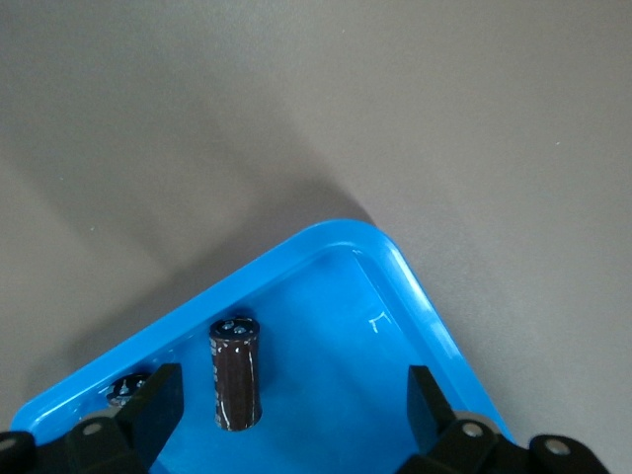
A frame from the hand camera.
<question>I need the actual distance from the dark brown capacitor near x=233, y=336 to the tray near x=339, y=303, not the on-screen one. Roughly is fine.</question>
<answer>Around 66 mm, point to point.</answer>
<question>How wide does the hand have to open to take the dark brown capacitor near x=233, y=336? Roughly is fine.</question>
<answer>Around 24 mm, I'd say.</answer>
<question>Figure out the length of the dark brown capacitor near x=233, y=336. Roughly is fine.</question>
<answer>Maybe 65 mm.</answer>
